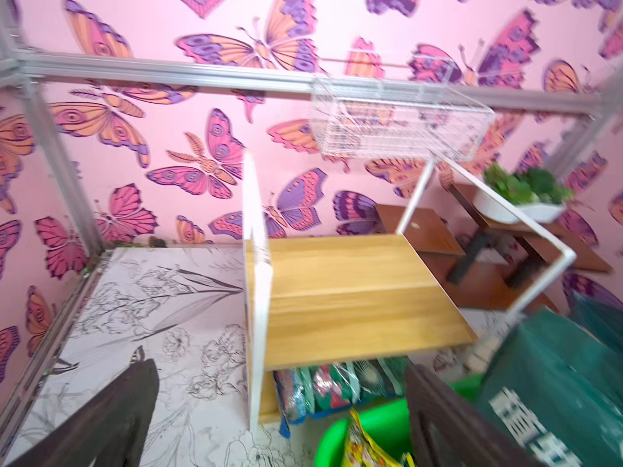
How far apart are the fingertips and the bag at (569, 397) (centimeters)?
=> 26.0 cm
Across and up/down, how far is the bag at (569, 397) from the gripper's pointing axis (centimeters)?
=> right: 22.5 cm, then down: 11.4 cm
